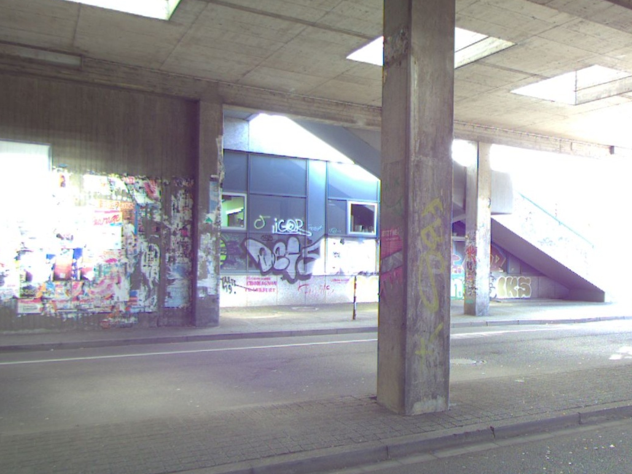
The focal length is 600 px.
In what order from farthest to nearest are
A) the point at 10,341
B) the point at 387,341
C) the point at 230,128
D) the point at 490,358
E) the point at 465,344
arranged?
1. the point at 230,128
2. the point at 10,341
3. the point at 465,344
4. the point at 490,358
5. the point at 387,341

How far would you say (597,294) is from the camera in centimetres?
1995

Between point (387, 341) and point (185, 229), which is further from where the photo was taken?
point (185, 229)

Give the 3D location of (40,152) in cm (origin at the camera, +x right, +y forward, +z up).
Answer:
(-490, 1185, 146)

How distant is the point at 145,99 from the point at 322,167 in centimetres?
632

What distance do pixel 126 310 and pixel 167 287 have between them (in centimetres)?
85

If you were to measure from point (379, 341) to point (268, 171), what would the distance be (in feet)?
40.2

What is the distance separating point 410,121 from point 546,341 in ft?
21.5

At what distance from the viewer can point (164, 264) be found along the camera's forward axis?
1263 centimetres

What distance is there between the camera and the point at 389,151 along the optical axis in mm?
5344

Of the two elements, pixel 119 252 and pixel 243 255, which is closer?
pixel 119 252

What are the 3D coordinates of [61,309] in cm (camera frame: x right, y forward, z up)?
(-462, 1194, -129)

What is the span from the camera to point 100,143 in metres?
12.2

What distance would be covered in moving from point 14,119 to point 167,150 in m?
2.59

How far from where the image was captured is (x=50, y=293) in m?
11.9

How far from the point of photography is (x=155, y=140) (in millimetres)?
12615

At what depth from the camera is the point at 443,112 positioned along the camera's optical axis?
5.31 meters

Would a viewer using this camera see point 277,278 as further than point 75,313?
Yes

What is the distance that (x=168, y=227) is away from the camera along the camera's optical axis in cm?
1275

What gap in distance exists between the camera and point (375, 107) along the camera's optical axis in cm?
547

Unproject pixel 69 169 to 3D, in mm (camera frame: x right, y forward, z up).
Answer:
(-4499, 12067, 1202)

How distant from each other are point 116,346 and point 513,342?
21.5 ft

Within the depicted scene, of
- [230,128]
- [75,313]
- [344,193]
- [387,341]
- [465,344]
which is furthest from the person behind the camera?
[344,193]
